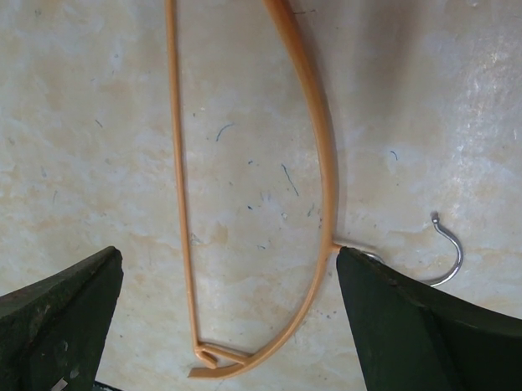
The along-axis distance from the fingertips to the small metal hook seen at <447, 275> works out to 34 millimetres.
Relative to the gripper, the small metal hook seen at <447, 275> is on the right.
